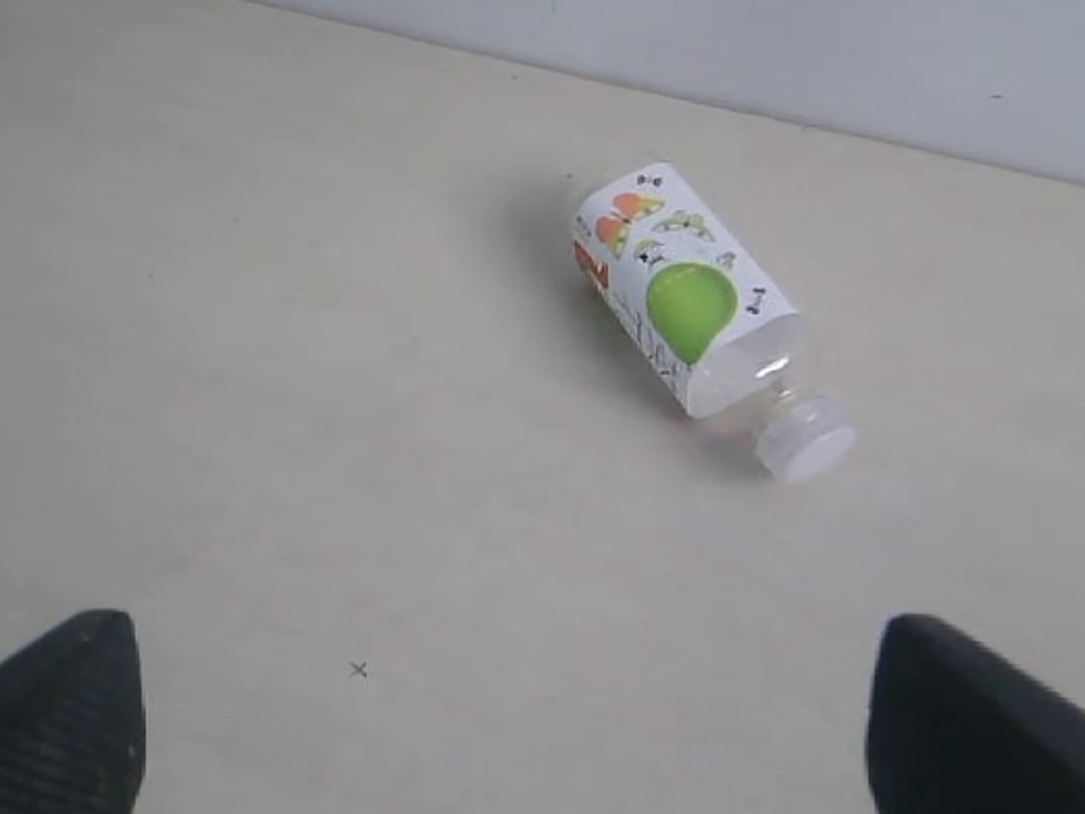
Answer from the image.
End to end, the bottle at (x=713, y=325) spans about 18 centimetres.
Measured across, the bottle at (x=713, y=325) comes to 7 centimetres.
Relative to the camera, the bottle at (x=713, y=325) sits at a depth of 47 centimetres.
